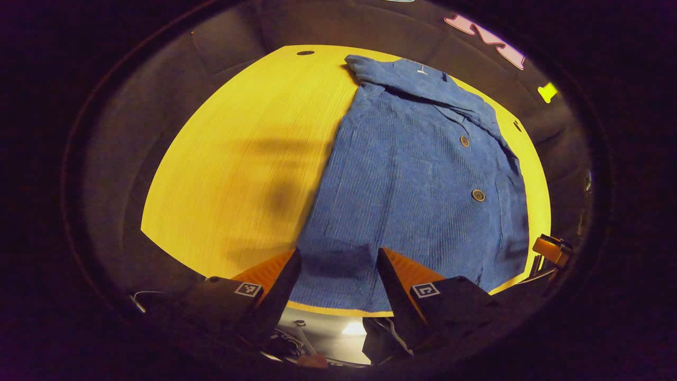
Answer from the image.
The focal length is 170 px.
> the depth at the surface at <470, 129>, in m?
Approximately 0.239 m
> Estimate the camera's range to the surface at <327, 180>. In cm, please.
Approximately 18.6 cm
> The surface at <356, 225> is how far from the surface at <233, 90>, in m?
Approximately 0.406 m
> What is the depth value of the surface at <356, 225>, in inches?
Approximately 6.7 in
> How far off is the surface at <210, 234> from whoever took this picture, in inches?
Approximately 6.3 in
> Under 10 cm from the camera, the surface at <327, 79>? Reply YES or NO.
NO
